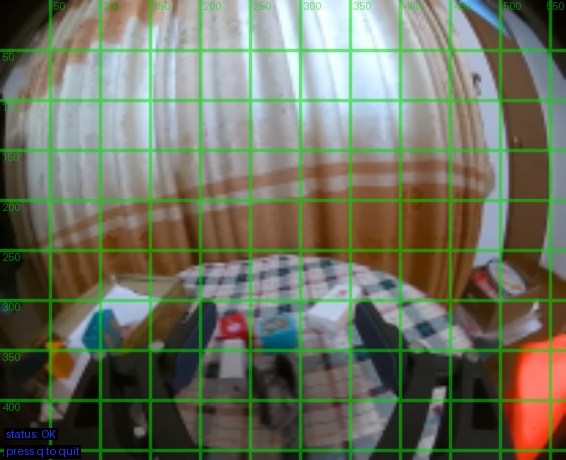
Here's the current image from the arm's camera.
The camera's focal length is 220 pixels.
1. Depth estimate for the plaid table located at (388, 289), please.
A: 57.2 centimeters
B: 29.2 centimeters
B: 29.2 centimeters
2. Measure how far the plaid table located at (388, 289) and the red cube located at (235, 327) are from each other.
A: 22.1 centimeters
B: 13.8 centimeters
A: 22.1 centimeters
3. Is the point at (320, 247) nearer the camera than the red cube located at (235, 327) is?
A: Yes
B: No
B: No
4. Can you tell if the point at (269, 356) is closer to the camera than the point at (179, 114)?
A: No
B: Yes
B: Yes
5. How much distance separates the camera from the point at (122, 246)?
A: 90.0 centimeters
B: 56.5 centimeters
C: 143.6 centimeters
B: 56.5 centimeters
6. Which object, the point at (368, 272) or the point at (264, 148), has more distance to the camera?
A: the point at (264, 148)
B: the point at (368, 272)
A: the point at (264, 148)
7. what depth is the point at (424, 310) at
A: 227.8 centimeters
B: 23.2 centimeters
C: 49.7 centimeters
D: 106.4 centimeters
B: 23.2 centimeters
